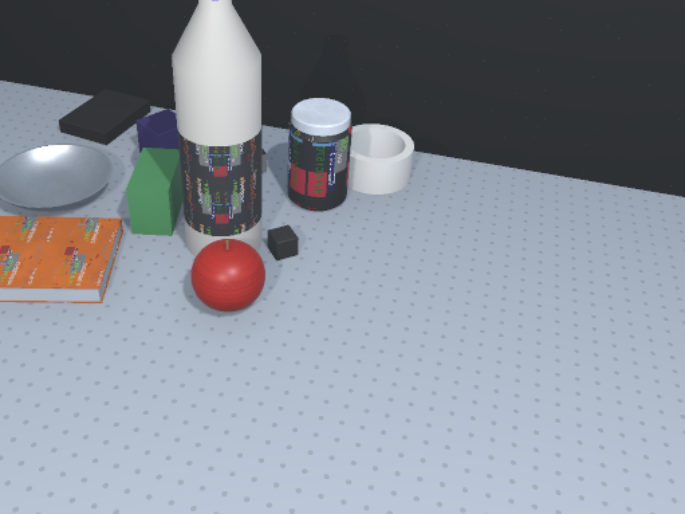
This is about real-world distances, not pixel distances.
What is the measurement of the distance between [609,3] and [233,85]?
2.565 ft

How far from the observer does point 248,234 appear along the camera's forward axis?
83.5 cm

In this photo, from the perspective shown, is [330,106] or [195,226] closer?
[195,226]

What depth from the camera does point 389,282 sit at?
84.0cm

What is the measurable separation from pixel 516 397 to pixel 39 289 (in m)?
0.490

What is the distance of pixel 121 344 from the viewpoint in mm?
743

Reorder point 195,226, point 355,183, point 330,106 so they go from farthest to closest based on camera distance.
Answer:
point 355,183 > point 330,106 > point 195,226

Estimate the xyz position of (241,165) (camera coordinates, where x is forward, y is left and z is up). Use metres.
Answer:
(0.771, 0.104, 0.094)

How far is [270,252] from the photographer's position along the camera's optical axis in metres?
0.866

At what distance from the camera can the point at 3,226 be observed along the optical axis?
0.839m

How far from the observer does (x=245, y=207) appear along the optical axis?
0.808 m

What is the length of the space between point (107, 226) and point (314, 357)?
29.4cm

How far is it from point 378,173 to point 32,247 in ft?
1.373

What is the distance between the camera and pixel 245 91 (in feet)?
2.367

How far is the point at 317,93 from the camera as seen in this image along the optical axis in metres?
1.436

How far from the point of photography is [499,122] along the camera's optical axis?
4.560 ft

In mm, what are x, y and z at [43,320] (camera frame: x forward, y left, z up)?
(761, 304, -64)

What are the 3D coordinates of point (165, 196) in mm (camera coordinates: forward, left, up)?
(841, 200, 68)

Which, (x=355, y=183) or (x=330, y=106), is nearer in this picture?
(x=330, y=106)

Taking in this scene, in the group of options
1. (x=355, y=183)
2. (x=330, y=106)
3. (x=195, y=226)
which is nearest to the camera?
(x=195, y=226)

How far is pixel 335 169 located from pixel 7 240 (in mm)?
379

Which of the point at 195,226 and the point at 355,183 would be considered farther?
the point at 355,183

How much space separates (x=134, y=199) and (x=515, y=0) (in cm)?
75.6
